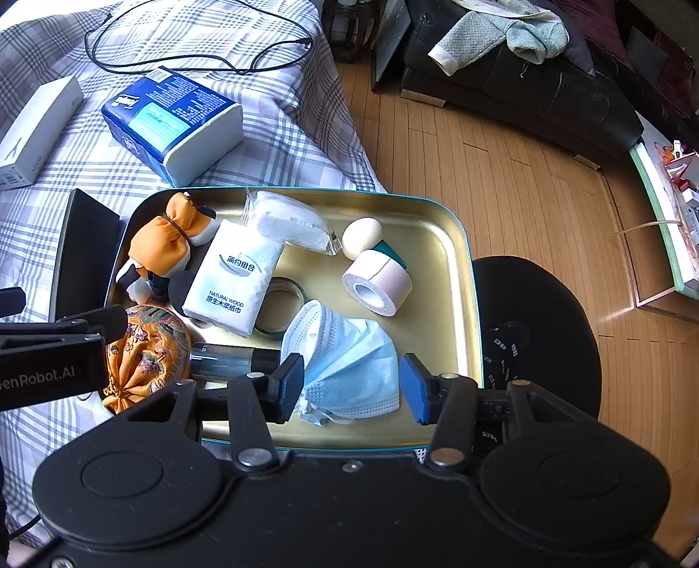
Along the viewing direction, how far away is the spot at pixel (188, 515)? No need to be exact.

4 cm

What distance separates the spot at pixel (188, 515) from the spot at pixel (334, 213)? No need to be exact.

27 cm

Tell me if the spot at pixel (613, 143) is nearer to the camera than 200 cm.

Yes

